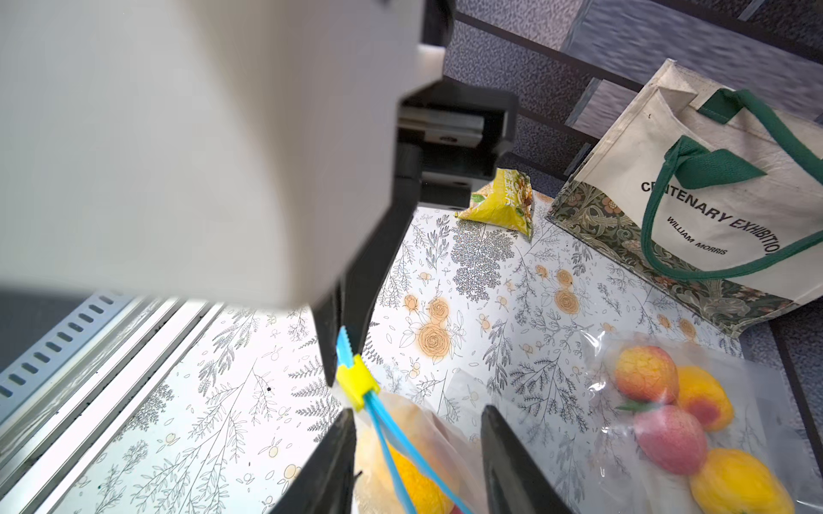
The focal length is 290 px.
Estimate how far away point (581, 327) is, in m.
0.42
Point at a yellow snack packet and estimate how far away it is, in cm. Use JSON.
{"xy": [501, 202], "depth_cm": 46.0}
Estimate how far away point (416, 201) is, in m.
0.11
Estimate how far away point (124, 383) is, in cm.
29.1
